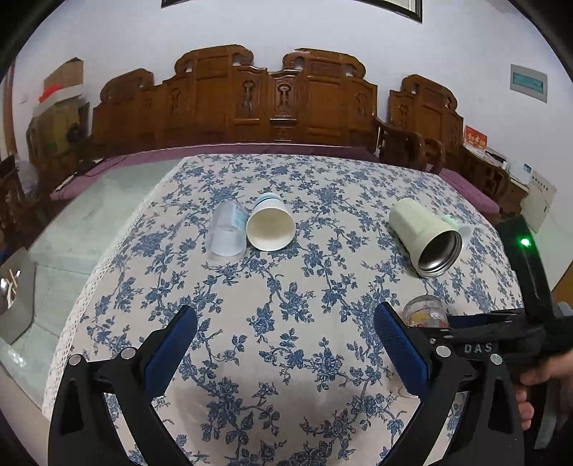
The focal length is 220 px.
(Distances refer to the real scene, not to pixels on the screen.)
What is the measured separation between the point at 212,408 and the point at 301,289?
0.586ft

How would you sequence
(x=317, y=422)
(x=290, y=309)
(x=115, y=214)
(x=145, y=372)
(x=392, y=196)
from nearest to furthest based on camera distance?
(x=145, y=372), (x=317, y=422), (x=290, y=309), (x=115, y=214), (x=392, y=196)

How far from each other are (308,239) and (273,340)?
182 millimetres

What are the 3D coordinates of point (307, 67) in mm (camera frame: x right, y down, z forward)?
(128, -1075, 1029)

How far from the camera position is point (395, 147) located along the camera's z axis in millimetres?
950

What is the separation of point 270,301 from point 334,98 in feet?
4.38

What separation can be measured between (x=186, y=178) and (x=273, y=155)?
0.30 metres

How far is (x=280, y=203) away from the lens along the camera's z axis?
0.33 meters

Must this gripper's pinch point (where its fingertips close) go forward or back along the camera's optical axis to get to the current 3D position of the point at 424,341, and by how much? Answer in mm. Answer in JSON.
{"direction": "back", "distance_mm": 58}

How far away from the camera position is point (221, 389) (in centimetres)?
17.3

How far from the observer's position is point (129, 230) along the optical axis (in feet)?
1.14

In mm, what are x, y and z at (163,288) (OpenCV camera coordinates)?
(-165, 60, 260)

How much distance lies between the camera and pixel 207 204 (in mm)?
427

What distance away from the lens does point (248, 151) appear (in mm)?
1065

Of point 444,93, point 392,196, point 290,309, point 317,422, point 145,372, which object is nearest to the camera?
point 145,372

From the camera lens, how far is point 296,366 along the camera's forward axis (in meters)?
0.20

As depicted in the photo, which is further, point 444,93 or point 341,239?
point 444,93

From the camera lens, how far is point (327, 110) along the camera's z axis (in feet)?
3.81

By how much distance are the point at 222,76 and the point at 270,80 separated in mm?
302

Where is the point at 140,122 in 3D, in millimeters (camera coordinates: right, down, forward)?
(-1008, -842, 1105)

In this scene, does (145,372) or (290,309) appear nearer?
(145,372)

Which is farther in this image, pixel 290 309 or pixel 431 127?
pixel 431 127

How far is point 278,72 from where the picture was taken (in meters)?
1.04

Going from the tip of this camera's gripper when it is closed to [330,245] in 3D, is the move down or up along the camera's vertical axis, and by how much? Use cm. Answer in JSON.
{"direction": "up", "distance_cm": 3.2}

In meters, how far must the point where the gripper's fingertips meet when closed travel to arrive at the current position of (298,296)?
0.14

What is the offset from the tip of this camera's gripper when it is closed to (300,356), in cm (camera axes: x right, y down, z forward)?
(1.5, 8.3, 7.7)

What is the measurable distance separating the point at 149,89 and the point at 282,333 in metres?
1.67
